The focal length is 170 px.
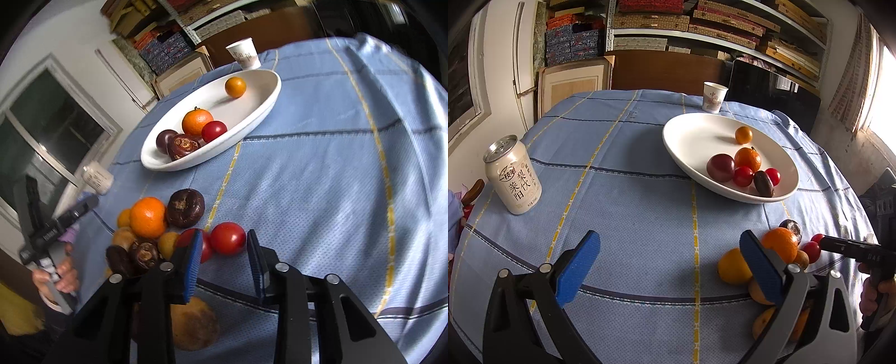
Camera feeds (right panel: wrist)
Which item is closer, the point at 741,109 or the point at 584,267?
the point at 584,267

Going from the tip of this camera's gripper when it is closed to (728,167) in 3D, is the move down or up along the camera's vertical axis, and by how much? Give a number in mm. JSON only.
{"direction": "up", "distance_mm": 58}

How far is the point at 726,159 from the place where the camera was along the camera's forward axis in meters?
0.222

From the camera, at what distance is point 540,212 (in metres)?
0.175

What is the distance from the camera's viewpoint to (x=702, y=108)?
1.592ft

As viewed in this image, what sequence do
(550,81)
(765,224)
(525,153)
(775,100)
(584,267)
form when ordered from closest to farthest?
(584,267), (525,153), (765,224), (550,81), (775,100)

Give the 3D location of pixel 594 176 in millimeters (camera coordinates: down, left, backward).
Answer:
(-12, 109, -232)

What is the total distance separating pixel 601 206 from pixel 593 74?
1.214 m

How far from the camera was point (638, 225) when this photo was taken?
18.9 cm

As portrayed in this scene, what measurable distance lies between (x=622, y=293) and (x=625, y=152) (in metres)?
0.215

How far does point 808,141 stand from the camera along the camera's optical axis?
45.9cm

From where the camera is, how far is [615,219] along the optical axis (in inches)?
7.48

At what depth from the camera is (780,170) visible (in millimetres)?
282

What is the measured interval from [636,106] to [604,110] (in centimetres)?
8.9

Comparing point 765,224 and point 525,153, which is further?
point 765,224

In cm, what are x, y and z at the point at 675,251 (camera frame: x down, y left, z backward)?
(7.0, -0.6, -17.1)

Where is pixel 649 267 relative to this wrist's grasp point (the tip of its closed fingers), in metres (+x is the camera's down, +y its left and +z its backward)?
(0.047, 0.020, -0.025)

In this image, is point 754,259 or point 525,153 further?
point 525,153

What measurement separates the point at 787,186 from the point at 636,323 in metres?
0.279

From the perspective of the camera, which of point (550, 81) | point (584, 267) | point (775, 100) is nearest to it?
point (584, 267)

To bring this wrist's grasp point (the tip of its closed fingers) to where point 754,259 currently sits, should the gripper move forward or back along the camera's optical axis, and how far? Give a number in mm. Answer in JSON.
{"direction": "back", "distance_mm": 43}

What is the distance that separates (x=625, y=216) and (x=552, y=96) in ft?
4.536

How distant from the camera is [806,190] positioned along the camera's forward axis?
0.914 feet

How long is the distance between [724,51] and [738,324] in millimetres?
1546

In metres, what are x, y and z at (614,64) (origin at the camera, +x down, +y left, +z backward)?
(-0.882, 0.402, -0.991)

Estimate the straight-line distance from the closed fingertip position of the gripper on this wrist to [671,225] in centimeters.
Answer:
6.3

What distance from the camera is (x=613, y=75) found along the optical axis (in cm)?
104.0
